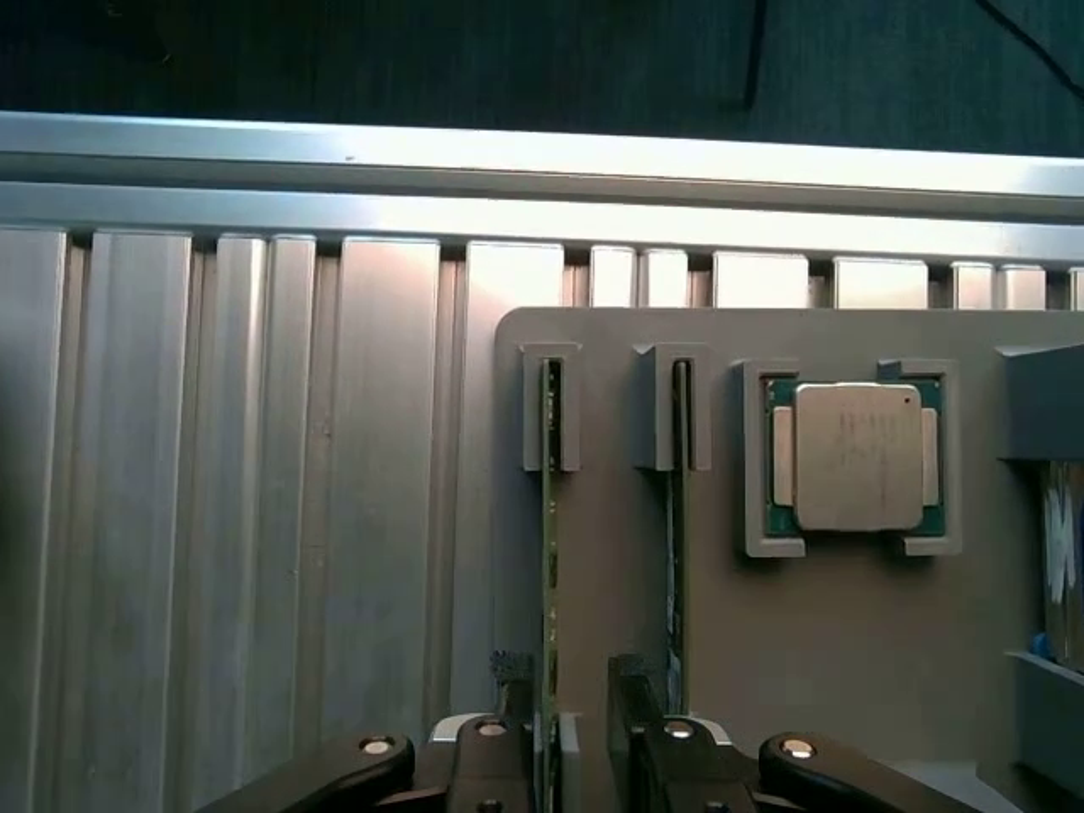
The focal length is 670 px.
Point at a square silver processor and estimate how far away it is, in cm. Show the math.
Location: (856, 431)
Endpoints: (858, 383), (858, 530)
Span in pixels = 530 - 383 = 147 px
True span ≈ 4.3 cm
Depth = focal length * true span / span in pixels = 670 * 4.3 / 147 = 19.6 cm
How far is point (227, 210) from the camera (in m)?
0.213
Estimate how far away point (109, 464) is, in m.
0.209
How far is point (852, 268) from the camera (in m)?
0.217
